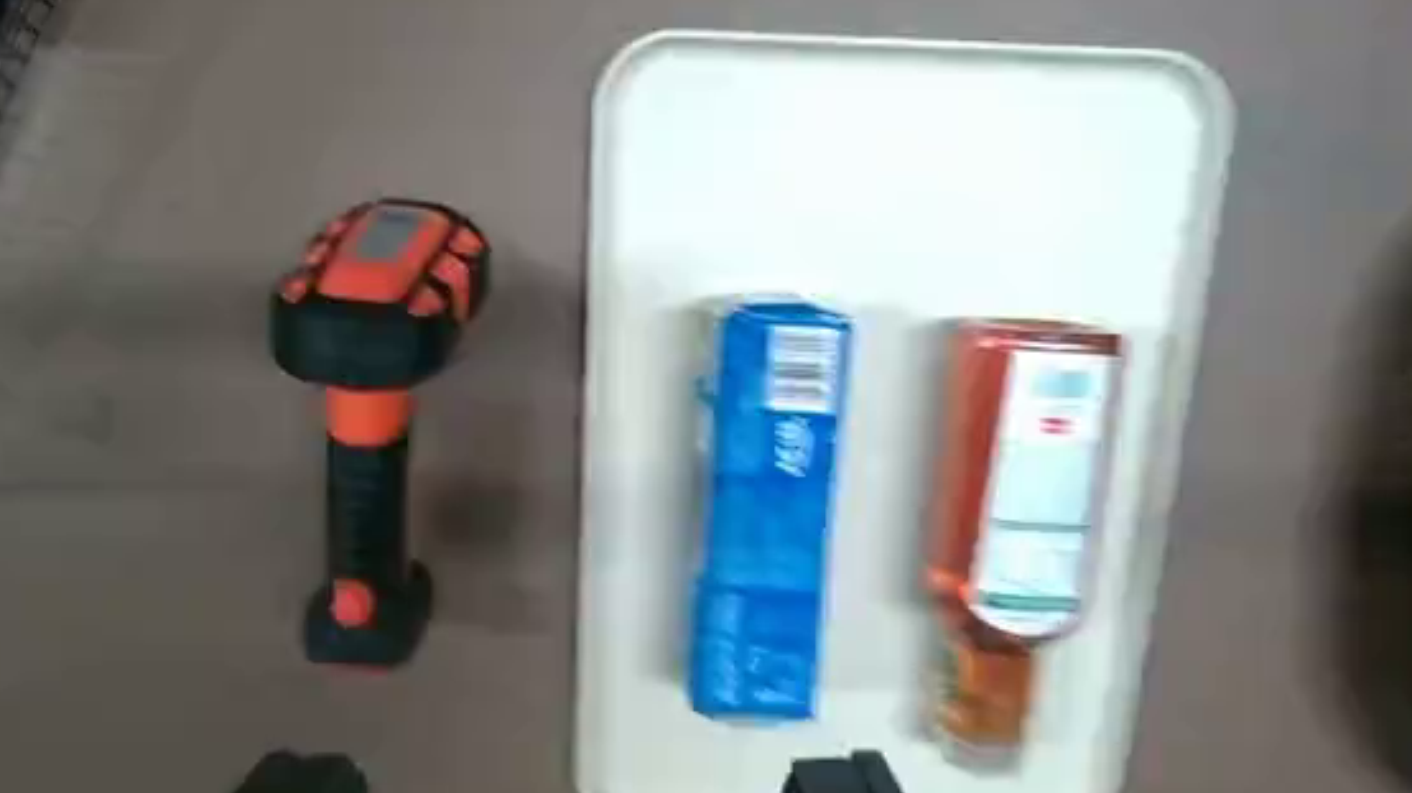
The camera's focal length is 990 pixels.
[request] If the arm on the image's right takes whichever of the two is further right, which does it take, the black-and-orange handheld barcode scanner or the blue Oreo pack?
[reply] the blue Oreo pack
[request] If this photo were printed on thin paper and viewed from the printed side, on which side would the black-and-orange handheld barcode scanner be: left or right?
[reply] left
